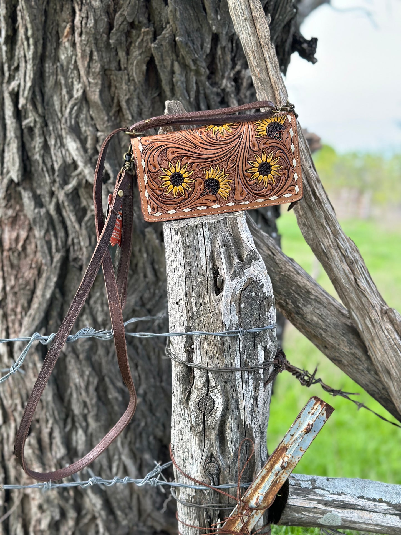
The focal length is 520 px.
### From this vantage point, how far off is the spot at pixel (40, 309)?
A) 167.7 cm B) 87.9 cm
B)

### 100 cm: is the leather shoulder strap at (76, 307) farther than that from the camera?
A) No B) Yes
A)

### What distance separates the red and white tag at (116, 226) from the camera?
A) 184.6 cm B) 67.2 cm C) 306.1 cm D) 111.4 cm
B)

### Camera-to-spot at pixel (206, 395) range?
A) 32.1 cm B) 116.8 cm C) 61.2 cm D) 222.9 cm
C)

### how far between the red and white tag at (116, 226) and the leather shoulder strap at (76, 307)
A) 12.0 cm B) 5.6 cm
A)

